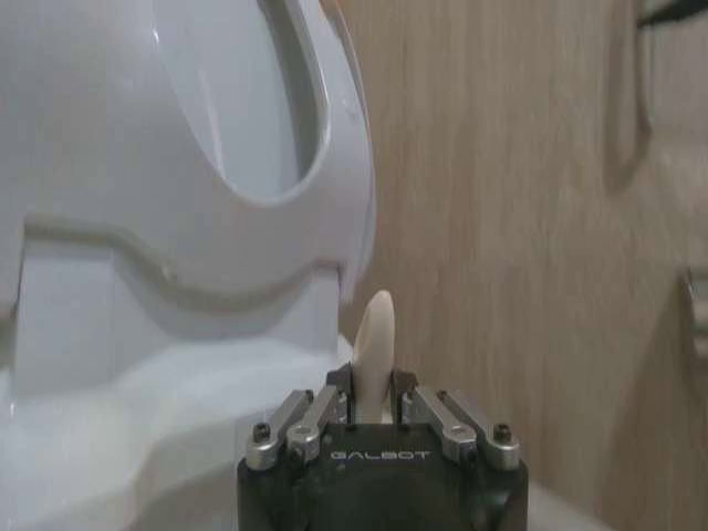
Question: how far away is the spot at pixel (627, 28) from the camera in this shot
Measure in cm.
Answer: 58.1cm.

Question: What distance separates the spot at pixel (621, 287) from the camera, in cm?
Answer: 55.7cm.

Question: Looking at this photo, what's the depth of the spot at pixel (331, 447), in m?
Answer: 0.125m.

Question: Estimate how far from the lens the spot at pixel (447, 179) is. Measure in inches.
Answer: 29.4in.

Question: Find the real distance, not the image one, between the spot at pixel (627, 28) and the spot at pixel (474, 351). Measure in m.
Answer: 0.480m.

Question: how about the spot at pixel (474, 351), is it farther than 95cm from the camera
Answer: No.

